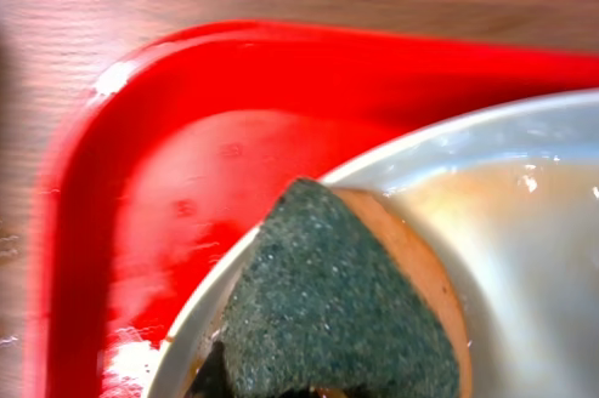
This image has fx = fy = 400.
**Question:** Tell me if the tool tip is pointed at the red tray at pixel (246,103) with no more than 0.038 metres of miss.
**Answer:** No.

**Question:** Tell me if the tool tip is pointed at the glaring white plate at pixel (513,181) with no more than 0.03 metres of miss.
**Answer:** No.

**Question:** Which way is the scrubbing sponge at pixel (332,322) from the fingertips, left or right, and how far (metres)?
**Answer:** Right by 0.016 metres.

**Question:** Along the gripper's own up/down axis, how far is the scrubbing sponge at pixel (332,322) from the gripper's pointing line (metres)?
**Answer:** Up by 0.019 metres.

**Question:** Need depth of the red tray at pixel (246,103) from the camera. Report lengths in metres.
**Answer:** 0.094 metres.

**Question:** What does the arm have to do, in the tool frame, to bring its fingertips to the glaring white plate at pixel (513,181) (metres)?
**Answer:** Right by 0.060 metres, up by 0.040 metres and forward by 0.014 metres.

